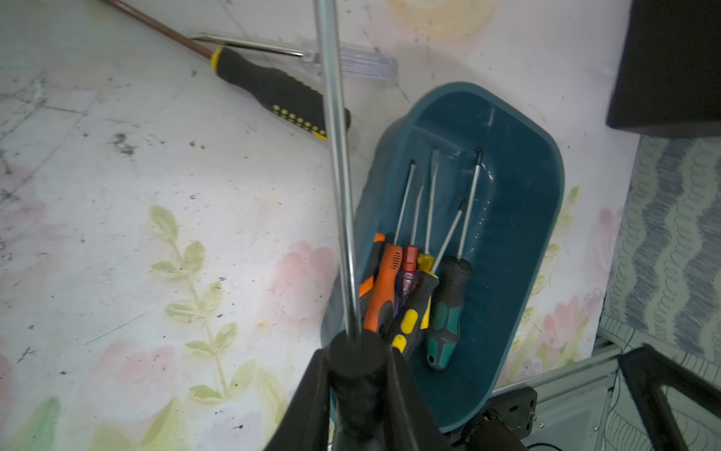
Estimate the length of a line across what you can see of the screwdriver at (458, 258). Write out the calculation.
Real size ≈ 20.6 cm
Edges: (436, 369), (480, 149)
Size in the image = sqrt((480 - 436)^2 + (369 - 149)^2) = 224 px
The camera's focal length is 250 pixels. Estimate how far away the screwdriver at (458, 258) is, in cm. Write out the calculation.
Depth = focal length * real size / size in the image = 250 * 20.6 / 224 = 23.0 cm
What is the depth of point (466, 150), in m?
0.244
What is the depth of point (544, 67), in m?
0.265
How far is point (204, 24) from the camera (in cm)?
16.5
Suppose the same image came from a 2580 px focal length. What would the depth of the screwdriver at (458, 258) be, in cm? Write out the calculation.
Depth = focal length * real size / size in the image = 2580 * 20.6 / 224 = 237.3 cm
